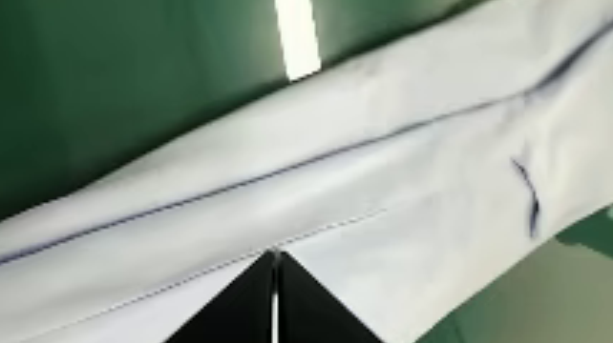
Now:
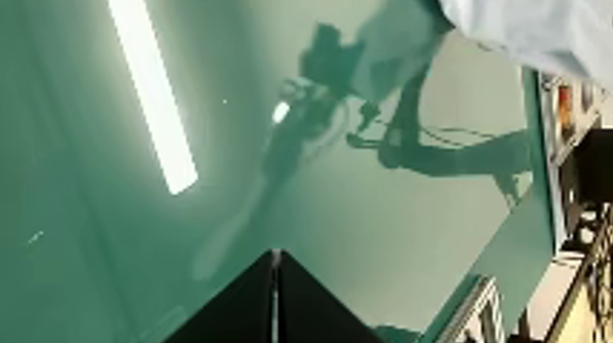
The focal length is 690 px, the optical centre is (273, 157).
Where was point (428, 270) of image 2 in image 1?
out of view
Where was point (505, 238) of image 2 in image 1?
out of view
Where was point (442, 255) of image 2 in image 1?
out of view
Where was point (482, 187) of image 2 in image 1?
out of view
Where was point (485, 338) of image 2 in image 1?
out of view
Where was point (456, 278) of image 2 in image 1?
out of view
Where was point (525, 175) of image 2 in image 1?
out of view
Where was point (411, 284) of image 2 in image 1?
out of view
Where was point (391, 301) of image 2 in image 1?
out of view
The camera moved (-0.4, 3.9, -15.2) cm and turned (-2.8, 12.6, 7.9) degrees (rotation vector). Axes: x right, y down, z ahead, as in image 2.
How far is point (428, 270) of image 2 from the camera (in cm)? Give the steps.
In image 1: out of view, so can't triangulate
Estimated depth ~ 77.1 cm
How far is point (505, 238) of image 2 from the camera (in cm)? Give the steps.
In image 1: out of view, so can't triangulate
Estimated depth ~ 94.0 cm
